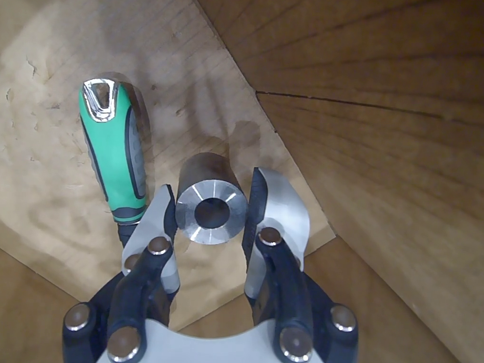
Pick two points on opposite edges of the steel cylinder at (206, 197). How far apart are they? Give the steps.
Actual size ≈ 3.1 cm
Endpoints: (177, 195), (246, 202)
Apparent size = √((246 − 177)² + (202 − 195)²) = 69 px
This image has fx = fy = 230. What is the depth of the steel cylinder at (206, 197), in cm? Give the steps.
Distance from the camera = focal length × actual size / apparent size = 230 × 3.1 / 69 = 10.3 cm
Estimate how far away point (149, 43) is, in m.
0.130
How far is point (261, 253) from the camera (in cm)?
8.0
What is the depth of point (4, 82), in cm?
12.9
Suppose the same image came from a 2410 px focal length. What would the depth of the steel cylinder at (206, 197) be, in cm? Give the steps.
Distance from the camera = focal length × actual size / apparent size = 2410 × 3.1 / 69 = 108.3 cm
